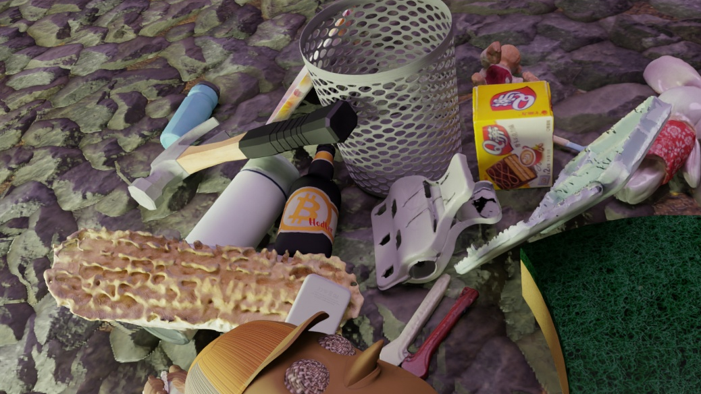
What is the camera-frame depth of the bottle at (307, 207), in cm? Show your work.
Edge pixels: (324, 144), (302, 253)
Actual size parallel to the image plane ≈ 12.4 cm
Apparent size = √((324 − 302)² + (253 − 144)²) = 111 px
Focal length ≈ 620 px
Depth = focal length × actual size ÷ apparent size = 620 × 12.4 ÷ 111 = 69.3 cm
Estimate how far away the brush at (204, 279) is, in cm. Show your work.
Edge pixels: (44, 271), (359, 309)
Actual size parallel to the image plane ≈ 29.2 cm
Apparent size = √((359 − 44)² + (309 − 271)²) = 317 px
Depth = focal length × actual size ÷ apparent size = 620 × 29.2 ÷ 317 = 57.1 cm
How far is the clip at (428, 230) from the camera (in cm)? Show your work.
Edge pixels: (377, 286), (490, 182)
Actual size parallel to the image plane ≈ 15.9 cm
Apparent size = √((490 − 377)² + (286 − 182)²) = 154 px
Depth = focal length × actual size ÷ apparent size = 620 × 15.9 ÷ 154 = 64.0 cm
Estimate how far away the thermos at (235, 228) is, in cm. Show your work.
Edge pixels: (283, 157), (154, 336)
Actual size parallel to the image plane ≈ 23.8 cm
Apparent size = √((283 − 154)² + (336 − 157)²) = 221 px
Depth = focal length × actual size ÷ apparent size = 620 × 23.8 ÷ 221 = 66.8 cm
